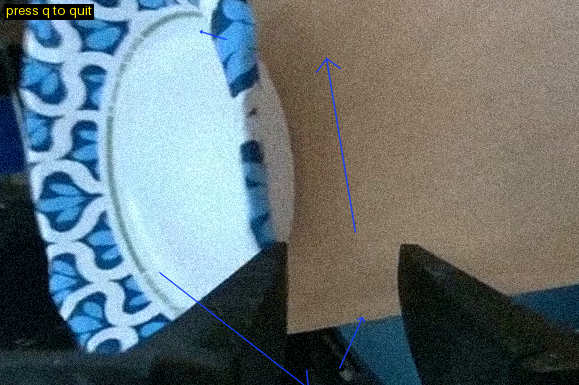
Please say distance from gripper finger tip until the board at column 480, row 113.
Roughly 5.0 cm.

